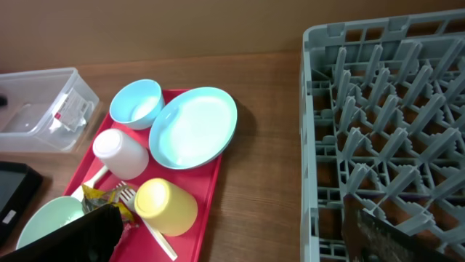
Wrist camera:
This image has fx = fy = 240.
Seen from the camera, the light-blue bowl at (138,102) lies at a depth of 54 cm.
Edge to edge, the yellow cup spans 6 cm.
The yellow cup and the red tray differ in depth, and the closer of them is the yellow cup.
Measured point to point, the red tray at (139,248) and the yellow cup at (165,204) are 12 cm apart.
